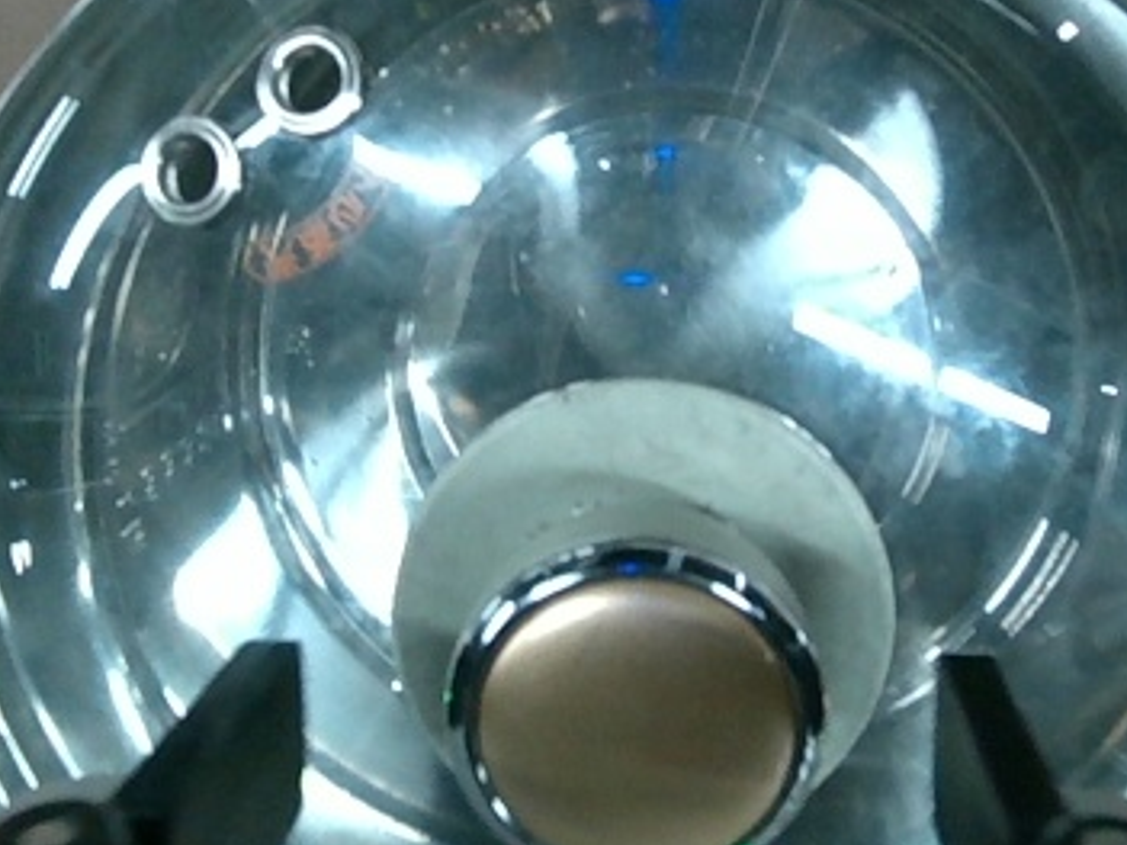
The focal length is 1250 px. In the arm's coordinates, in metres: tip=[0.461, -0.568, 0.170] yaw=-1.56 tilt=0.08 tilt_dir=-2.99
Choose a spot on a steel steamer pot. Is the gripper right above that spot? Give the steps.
Steel steamer pot: at (727, 351)
Where the gripper would land: (619, 732)
Offset right in the picture ≈ 0.016 m
Offset up in the picture ≈ 0.037 m
Picture right, in the arm's axes = (cos(yaw), sin(yaw)) = (cos(-1.56), sin(-1.56)) = (0.011, -1.000)
Picture up, in the arm's axes = (-sin(yaw), cos(yaw)) = (1.000, 0.011)
Move = offset right × picture right + offset up × picture up = 0.016 × (0.011, -1.000) + 0.037 × (1.000, 0.011) = (0.037, -0.016) m
Target = tip + move = (0.461, -0.568) + (0.037, -0.016) = (0.498, -0.584) m
Length of the move = √(0.037² + (-0.016)²) = 0.040 m
Lined up (within 0.02 m)? 0.040 ≥ 0.02, so no
